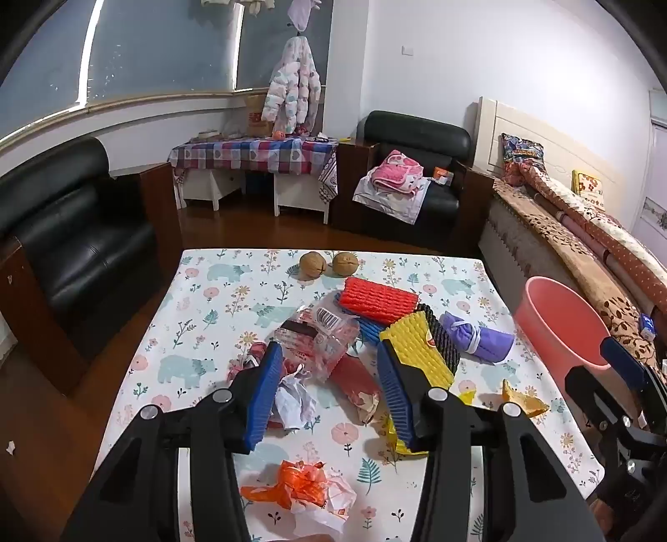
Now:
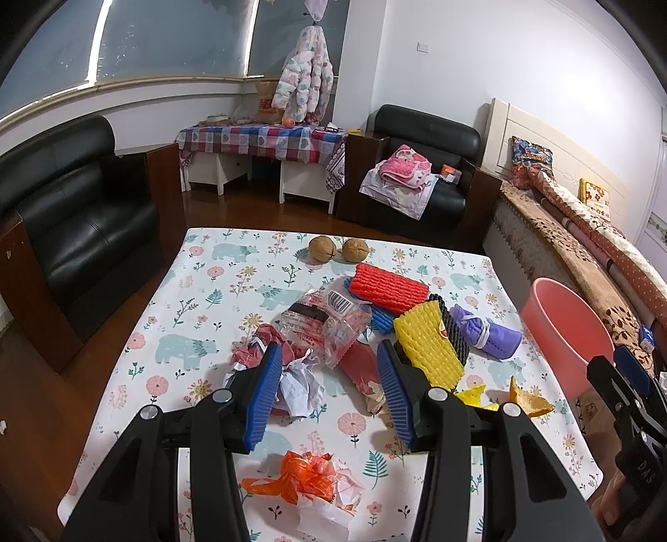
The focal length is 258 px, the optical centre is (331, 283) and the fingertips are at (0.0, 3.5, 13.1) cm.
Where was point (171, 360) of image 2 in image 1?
[173, 380]
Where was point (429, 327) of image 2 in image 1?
[415, 338]
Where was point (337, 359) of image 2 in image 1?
[328, 372]
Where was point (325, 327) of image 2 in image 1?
[316, 343]
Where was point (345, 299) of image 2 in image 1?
[333, 315]
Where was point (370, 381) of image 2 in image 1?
[361, 392]
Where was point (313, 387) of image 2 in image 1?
[306, 400]
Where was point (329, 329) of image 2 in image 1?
[319, 345]
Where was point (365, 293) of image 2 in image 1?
[354, 306]
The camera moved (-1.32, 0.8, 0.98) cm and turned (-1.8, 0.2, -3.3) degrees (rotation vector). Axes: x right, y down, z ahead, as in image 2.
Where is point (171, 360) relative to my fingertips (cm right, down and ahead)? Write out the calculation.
Match in image 1: (173, 380)
Lens distortion: too large to triangulate
Estimated depth: about 20.4 cm
Right of the camera: about -15.3 cm
Down from the camera: about 7.4 cm
From the fingertips = (right, down, depth) - fingertips = (-15.3, 7.4, 20.4) - (0.0, 3.5, 13.1) = (-15.3, 3.9, 7.3) cm
Is that point where the fingertips would close? no
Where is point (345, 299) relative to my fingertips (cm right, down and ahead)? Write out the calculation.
Match in image 1: (333, 315)
Lens distortion: small
Corrected for the turn = (333, 315) rotated by (1.8, -0.2, 3.3) degrees = (330, 307)
Shift in x = 330 - 345 = -15 px
Pixels from centre = 330 - 331 = -1 px
Depth = (focal length * move right - pixels from centre * move ahead) / shift = (258 * (-1.32) - (-1) * 0.98) / (-15) = (-340.56 - (-0.98)) / (-15) = -339.58 / (-15) = 22.6 cm
Right of the camera = (x - centre x) * depth / focal length = (345 - 331) * 22.6 / 258 = 1.2 cm
Down from the camera = (y - centre y) * depth / focal length = (299 - 283) * 22.6 / 258 = 1.4 cm
From the fingertips = (right, down, depth) - fingertips = (1.2, 1.4, 22.6) - (0.0, 3.5, 13.1) = (1.2, -2.1, 9.5) cm
Is that point where the fingertips would close? no
